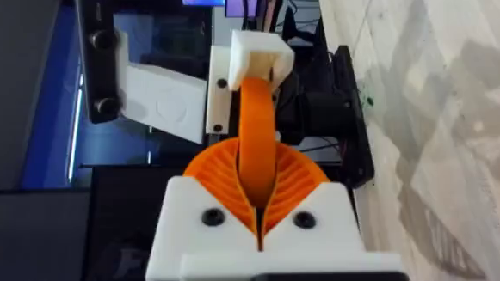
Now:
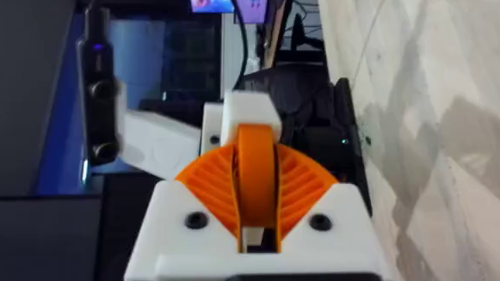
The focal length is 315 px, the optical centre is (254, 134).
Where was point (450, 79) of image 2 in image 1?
[459, 20]
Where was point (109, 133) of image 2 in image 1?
[110, 89]
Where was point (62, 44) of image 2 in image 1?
[47, 37]
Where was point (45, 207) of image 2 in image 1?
[31, 201]
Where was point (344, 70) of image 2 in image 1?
[344, 39]
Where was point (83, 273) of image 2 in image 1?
[72, 268]
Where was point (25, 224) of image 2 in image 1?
[10, 219]
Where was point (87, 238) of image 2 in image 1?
[76, 232]
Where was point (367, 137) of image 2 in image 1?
[368, 99]
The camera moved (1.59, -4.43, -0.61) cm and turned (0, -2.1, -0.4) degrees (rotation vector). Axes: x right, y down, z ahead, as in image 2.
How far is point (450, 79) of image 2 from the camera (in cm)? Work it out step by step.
Same point in image 1: (459, 20)
Lens distortion: small
With the camera's turn undone = (459, 20) rotated by (0, 2.1, 0.4) degrees = (477, 19)
Shift in y = 19 - 79 = -60 px
Pixels from centre = 19 - 134 = -115 px
Depth = (focal length × move down - pixels from centre × move ahead) / shift = (315 × (-4.43) - (-115) × (-0.61)) / (-60) = (-1395.45 - 70.15) / (-60) = -1465.6 / (-60) = 24.4 cm
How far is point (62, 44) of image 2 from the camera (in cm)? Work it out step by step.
Same point in image 1: (47, 37)
Lens distortion: small
With the camera's turn undone = (47, 37) rotated by (0, 2.1, 0.4) degrees = (64, 38)
Shift in y = 38 - 44 = -6 px, too small to triangulate
Depth ≈ 236.0 cm
